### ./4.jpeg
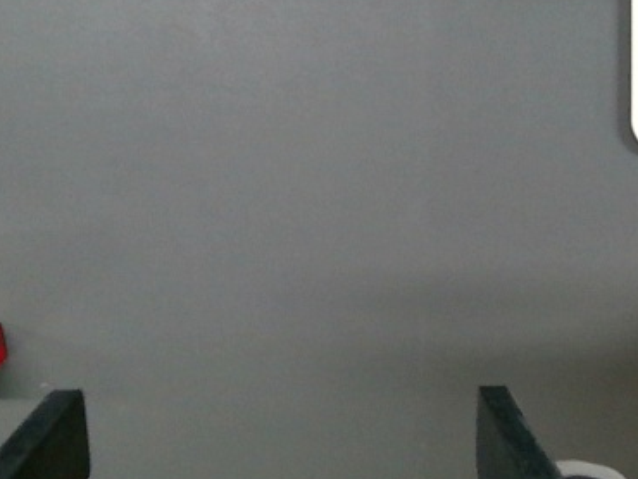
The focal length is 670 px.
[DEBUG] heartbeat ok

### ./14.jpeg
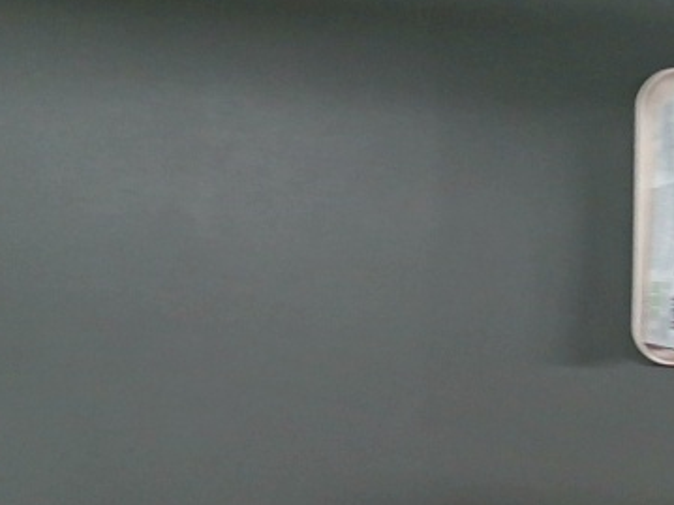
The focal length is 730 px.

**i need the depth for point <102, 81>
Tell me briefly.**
About 27.3 in from the camera.

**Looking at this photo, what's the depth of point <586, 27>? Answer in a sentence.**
It's 26.5 in away.

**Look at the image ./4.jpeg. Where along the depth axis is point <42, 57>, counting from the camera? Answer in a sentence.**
That's 24.6 in.

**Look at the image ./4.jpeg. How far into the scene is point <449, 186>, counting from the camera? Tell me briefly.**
About 25.0 in from the camera.

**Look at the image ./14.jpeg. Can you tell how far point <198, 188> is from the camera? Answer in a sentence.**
The camera is 27.0 in from point <198, 188>.

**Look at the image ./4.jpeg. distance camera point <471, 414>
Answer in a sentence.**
That's 26.9 in.

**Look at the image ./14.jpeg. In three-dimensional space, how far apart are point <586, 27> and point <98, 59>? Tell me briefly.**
17.6 in or so.

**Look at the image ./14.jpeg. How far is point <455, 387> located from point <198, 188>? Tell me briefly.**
About 11.9 in, straight-line.

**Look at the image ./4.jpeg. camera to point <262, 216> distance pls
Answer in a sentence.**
I'd estimate 25.5 in.

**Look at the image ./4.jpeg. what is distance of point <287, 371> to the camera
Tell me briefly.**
Maybe 26.8 in.

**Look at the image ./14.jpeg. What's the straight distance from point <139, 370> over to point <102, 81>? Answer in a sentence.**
It's about 10.7 in.

